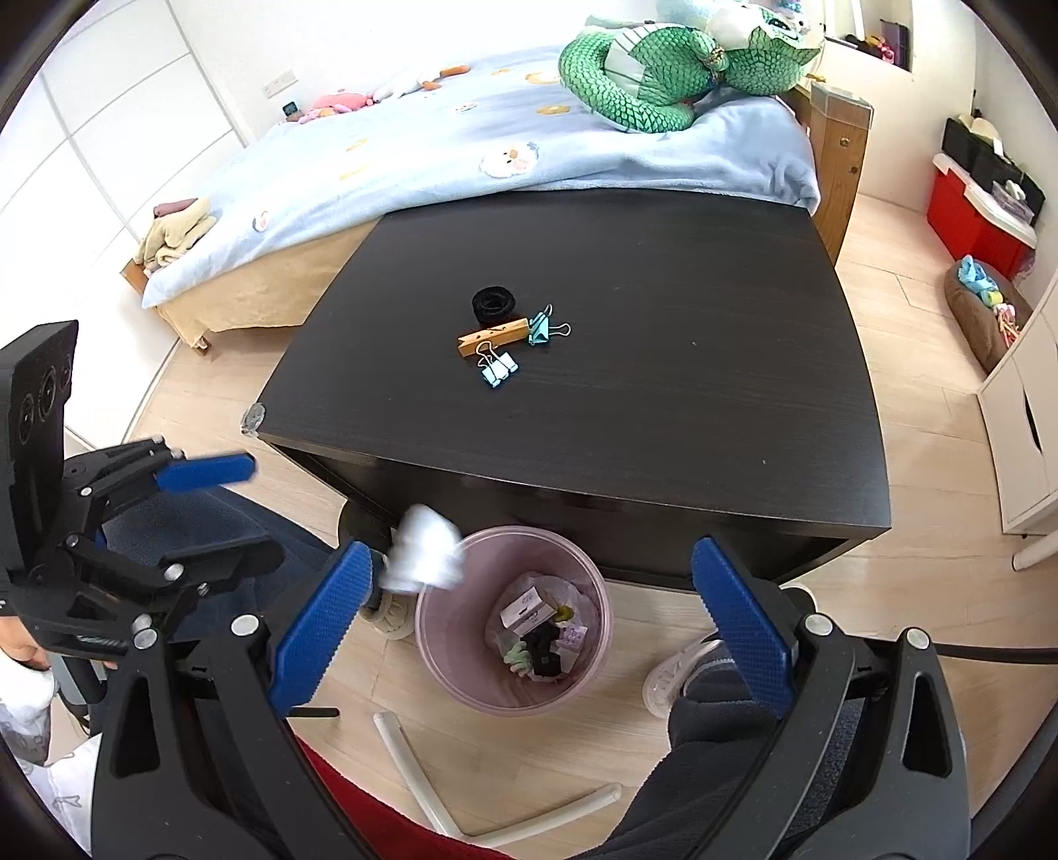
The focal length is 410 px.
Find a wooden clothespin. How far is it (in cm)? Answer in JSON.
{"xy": [516, 329], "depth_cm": 32.3}
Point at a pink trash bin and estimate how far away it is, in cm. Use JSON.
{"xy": [468, 667], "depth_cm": 43.6}
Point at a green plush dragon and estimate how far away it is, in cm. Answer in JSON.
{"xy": [622, 88], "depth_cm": 39.4}
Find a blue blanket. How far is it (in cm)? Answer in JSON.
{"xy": [501, 126], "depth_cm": 58.4}
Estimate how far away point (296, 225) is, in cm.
58.6
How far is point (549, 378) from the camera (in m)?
0.305
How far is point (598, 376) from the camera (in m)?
0.296
